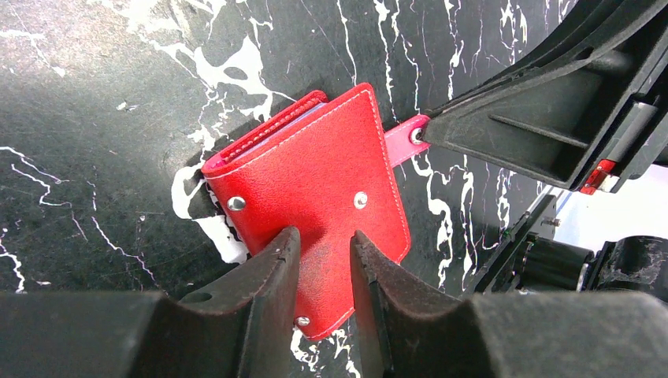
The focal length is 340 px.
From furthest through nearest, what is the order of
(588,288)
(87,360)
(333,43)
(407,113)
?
(588,288) > (407,113) > (333,43) > (87,360)

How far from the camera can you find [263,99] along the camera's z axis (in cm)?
14.3

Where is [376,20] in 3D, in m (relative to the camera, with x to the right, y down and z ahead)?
(0.026, -0.090, 0.179)

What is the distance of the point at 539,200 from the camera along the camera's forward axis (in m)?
0.413

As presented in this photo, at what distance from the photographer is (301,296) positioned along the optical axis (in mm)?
159

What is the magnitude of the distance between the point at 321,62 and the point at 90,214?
0.112m

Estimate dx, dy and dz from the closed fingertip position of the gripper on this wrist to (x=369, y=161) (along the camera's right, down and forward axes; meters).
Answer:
(0.022, -0.032, 0.016)

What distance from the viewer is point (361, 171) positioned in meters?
0.164

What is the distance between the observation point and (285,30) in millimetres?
144

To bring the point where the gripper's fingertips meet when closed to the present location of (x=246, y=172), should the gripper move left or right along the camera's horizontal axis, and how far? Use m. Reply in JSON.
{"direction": "left", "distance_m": 0.028}

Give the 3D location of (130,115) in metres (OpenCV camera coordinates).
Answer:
(-0.066, -0.026, 0.112)

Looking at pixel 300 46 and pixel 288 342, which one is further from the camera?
pixel 300 46

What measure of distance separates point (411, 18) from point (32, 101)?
0.599 feet

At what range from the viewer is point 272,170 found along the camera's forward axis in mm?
135

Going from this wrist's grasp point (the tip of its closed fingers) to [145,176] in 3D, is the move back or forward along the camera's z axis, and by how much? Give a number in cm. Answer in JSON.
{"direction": "back", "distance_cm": 3.1}

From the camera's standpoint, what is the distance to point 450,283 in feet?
0.945

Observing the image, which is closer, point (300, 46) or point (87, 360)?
point (87, 360)

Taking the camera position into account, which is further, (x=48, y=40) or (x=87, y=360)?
(x=48, y=40)

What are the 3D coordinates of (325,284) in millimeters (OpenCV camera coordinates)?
(-1, 45, 167)

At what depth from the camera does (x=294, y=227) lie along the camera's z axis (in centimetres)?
14.1

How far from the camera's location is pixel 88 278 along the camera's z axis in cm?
11.2

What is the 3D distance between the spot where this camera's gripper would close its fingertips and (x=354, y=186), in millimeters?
29

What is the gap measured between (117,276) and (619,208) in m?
0.706

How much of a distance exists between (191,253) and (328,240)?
2.41 inches

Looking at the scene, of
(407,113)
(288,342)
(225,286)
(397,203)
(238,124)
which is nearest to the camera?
(225,286)

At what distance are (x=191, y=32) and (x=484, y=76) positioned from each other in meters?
0.228

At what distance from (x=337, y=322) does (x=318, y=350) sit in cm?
2.9
